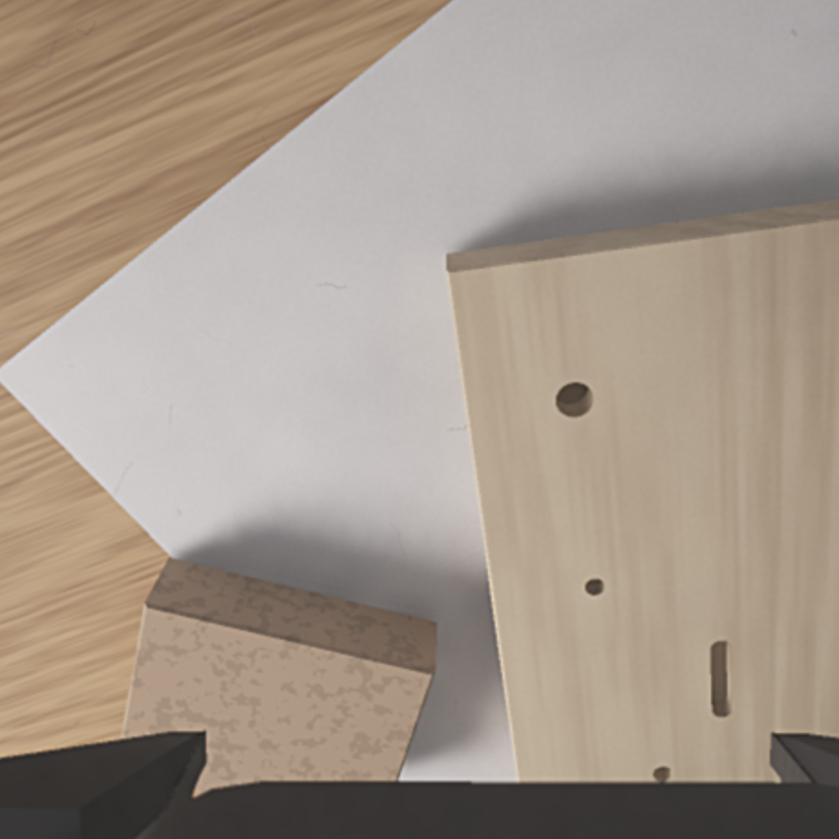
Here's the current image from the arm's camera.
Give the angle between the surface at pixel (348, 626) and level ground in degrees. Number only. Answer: 90
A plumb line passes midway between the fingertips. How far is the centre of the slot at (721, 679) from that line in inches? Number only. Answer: 3
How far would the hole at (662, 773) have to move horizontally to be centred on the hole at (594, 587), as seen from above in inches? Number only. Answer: 2
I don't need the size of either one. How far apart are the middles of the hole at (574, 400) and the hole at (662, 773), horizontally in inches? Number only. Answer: 4
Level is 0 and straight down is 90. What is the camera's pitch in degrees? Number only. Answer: 66
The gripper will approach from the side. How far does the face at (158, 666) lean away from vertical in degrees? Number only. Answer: 90
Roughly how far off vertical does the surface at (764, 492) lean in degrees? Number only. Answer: 90
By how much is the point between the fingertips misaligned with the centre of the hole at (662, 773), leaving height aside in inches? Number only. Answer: 3
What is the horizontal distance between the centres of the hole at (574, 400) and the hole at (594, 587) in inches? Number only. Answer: 2
